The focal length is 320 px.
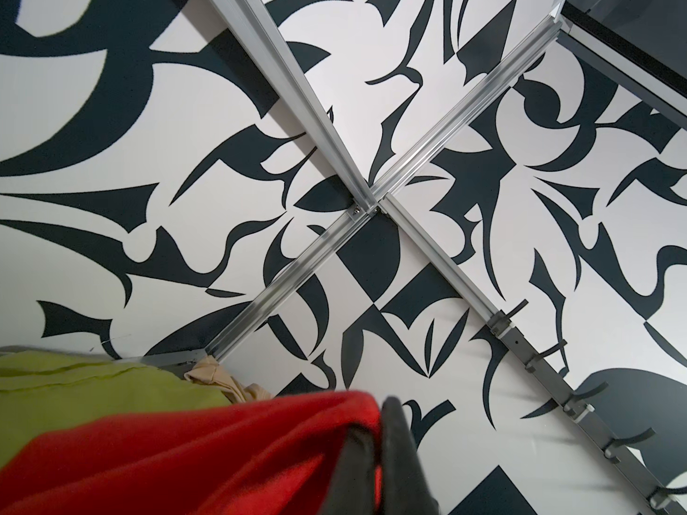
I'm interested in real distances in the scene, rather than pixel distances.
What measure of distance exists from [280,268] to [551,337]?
515mm

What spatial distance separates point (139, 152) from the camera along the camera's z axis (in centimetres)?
30.2

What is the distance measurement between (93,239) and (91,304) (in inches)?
3.95

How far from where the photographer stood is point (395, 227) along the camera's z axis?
63.7 cm

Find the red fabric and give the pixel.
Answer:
(180, 466)

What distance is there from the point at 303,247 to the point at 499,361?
1.367 ft

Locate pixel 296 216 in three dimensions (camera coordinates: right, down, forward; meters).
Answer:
(-0.076, -0.068, 0.548)

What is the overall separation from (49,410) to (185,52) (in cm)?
31.2

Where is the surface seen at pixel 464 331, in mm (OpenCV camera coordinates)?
(225, 125, 566)

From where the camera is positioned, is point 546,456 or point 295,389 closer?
point 546,456

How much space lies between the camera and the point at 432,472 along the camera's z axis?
0.547m

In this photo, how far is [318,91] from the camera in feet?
1.217

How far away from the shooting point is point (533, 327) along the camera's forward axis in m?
0.534

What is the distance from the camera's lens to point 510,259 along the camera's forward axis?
0.563 m

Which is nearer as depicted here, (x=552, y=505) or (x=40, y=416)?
(x=40, y=416)

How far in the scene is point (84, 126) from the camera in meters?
0.262

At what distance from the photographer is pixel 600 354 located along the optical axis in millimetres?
498

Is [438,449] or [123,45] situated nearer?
[123,45]
